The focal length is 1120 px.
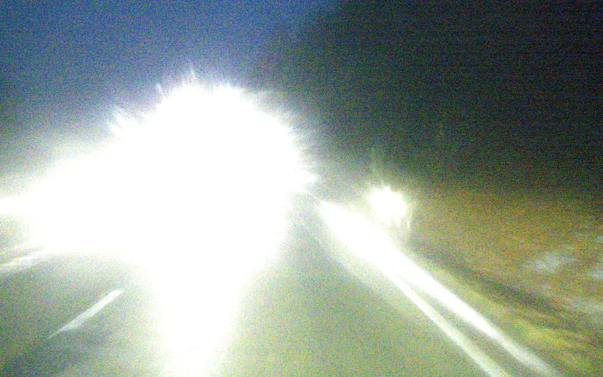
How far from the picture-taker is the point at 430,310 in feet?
40.3

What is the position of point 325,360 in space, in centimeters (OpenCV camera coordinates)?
(19, 135, 888)

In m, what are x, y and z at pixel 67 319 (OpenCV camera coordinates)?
(-2.32, 1.29, 11.14)

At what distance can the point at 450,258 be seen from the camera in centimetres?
1756

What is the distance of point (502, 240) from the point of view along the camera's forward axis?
18.6 m

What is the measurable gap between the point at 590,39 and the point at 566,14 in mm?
3823

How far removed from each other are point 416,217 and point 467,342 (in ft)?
57.9

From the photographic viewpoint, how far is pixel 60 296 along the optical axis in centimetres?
1303

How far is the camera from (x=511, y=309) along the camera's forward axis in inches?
423

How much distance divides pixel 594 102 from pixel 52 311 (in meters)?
15.6

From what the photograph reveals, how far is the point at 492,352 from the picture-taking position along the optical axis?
917 centimetres

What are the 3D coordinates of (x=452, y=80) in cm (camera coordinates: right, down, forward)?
(573, -407, 4237)

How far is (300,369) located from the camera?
27.7 feet

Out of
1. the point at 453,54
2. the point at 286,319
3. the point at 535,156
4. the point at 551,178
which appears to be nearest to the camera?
the point at 286,319

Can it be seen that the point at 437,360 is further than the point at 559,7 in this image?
No

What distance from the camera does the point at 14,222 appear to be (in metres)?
25.8

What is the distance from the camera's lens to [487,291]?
12468mm

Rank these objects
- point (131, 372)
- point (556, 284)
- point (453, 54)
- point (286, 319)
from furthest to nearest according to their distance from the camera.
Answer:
point (453, 54)
point (556, 284)
point (286, 319)
point (131, 372)

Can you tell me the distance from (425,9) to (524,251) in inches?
918

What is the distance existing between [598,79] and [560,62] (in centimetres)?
386

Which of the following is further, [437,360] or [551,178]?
[551,178]

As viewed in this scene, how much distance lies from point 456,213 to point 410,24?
1616cm

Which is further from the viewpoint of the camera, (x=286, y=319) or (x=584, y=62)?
(x=584, y=62)
